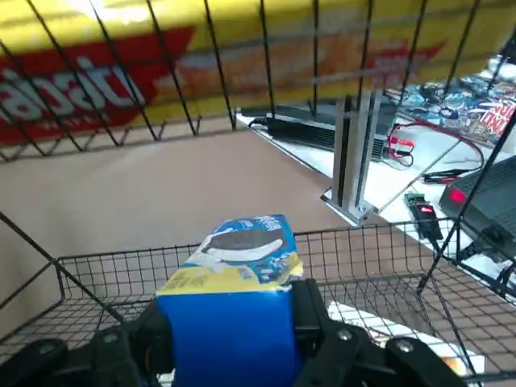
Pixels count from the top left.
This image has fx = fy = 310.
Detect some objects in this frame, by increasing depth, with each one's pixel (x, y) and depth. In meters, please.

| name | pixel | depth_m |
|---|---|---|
| yellow Nabisco box | [76, 66] | 0.083 |
| black wire basket | [390, 55] | 0.087 |
| black wire basket | [376, 278] | 0.368 |

